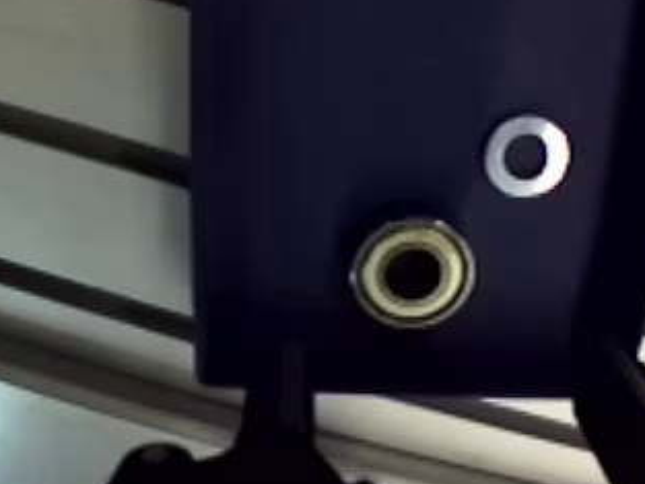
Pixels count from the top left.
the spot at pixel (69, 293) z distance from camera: 24.3 centimetres.
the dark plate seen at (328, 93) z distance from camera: 20.6 centimetres.
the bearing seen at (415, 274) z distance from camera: 22.5 centimetres.
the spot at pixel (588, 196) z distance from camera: 21.9 centimetres.
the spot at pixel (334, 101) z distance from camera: 20.7 centimetres.
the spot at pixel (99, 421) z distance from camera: 24.3 centimetres.
